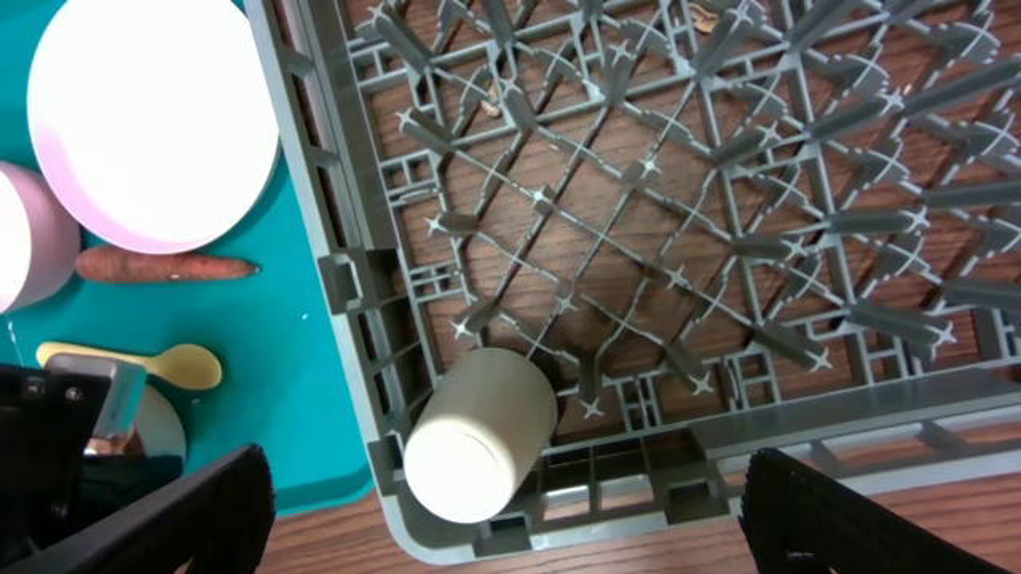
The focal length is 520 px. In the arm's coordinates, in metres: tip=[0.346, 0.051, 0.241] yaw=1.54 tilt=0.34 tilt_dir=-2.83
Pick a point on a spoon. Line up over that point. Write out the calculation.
Spoon: pixel (185, 365)
Going straight down, the gripper lands at: (552, 299)
Offset right in the image ≈ -0.260 m
Offset up in the image ≈ -0.055 m
Image right, in the arm's axes = (cos(yaw), sin(yaw)) = (cos(1.54), sin(1.54)) = (0.031, 1.000)
Image up, in the arm's axes = (-sin(yaw), cos(yaw)) = (-1.000, 0.031)
Move = offset right × image right + offset up × image up = -0.260 × (0.031, 1.000) + (-0.055) × (-1.000, 0.031) = (0.047, -0.262) m
Goal = tip + move = (0.346, 0.051) + (0.047, -0.262) = (0.393, -0.211) m
Distance to move = √(0.047² + (-0.262)²) = 0.266 m
Lined up to begin with (within 0.02 m)? 0.266 ≥ 0.02, so no
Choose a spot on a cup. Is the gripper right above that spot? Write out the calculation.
Cup: pixel (487, 423)
Going straight down, the gripper lands at: (552, 299)
Offset right in the image ≈ -0.027 m
Offset up in the image ≈ -0.048 m
Image right, in the arm's axes = (cos(yaw), sin(yaw)) = (cos(1.54), sin(1.54)) = (0.031, 1.000)
Image up, in the arm's axes = (-sin(yaw), cos(yaw)) = (-1.000, 0.031)
Move = offset right × image right + offset up × image up = -0.027 × (0.031, 1.000) + (-0.048) × (-1.000, 0.031) = (0.047, -0.028) m
Goal = tip + move = (0.346, 0.051) + (0.047, -0.028) = (0.393, 0.023) m
Distance to move = √(0.047² + (-0.028)²) = 0.055 m
Lined up (within 0.02 m)? 0.055 ≥ 0.02, so no
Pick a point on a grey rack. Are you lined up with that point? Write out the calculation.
Grey rack: pixel (792, 193)
Going straight down, the gripper lands at: (552, 299)
Offset right in the image ≈ 0.134 m
Offset up in the image ≈ 0.065 m
Image right, in the arm's axes = (cos(yaw), sin(yaw)) = (cos(1.54), sin(1.54)) = (0.031, 1.000)
Image up, in the arm's axes = (-sin(yaw), cos(yaw)) = (-1.000, 0.031)
Move = offset right × image right + offset up × image up = 0.134 × (0.031, 1.000) + 0.065 × (-1.000, 0.031) = (-0.061, 0.136) m
Goal = tip + move = (0.346, 0.051) + (-0.061, 0.136) = (0.285, 0.187) m
Distance to move = √((-0.061)² + 0.136²) = 0.149 m
Lined up (within 0.02 m)? 0.149 ≥ 0.02, so no
